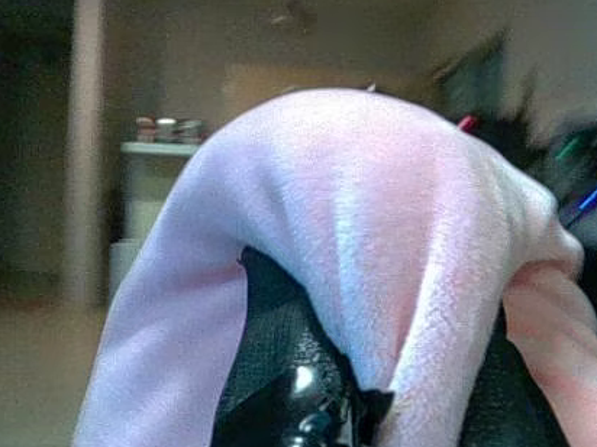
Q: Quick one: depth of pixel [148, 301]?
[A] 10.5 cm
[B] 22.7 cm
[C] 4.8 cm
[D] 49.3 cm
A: [A] 10.5 cm
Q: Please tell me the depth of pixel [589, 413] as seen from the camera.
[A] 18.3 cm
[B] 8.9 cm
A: [B] 8.9 cm
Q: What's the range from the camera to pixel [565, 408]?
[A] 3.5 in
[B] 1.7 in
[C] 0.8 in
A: [A] 3.5 in
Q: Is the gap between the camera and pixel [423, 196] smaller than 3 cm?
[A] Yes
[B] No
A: [B] No
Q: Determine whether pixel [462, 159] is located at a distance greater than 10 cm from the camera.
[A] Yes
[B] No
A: [B] No
